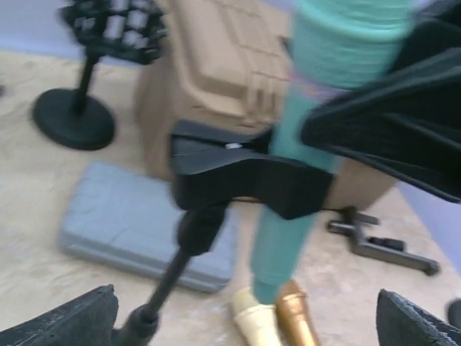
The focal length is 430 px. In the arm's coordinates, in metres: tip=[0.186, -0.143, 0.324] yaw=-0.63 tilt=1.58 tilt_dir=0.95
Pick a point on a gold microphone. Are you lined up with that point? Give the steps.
Gold microphone: at (290, 303)
Going straight down, the gripper lands: below the picture
Offset right in the picture ≈ 0.180 m
Offset up in the picture ≈ 0.207 m
Picture right, in the arm's axes = (cos(yaw), sin(yaw)) = (cos(-0.63), sin(-0.63)) = (0.808, -0.589)
Picture up, in the arm's axes = (-sin(yaw), cos(yaw)) = (0.589, 0.808)
Move = offset right × picture right + offset up × picture up = 0.180 × (0.808, -0.589) + 0.207 × (0.589, 0.808) = (0.267, 0.061) m
Goal = tip + move = (0.186, -0.143) + (0.267, 0.061) = (0.453, -0.082) m
Distance to move = √(0.267² + 0.061²) = 0.274 m
Lined up (within 0.02 m)? 0.274 ≥ 0.02, so no
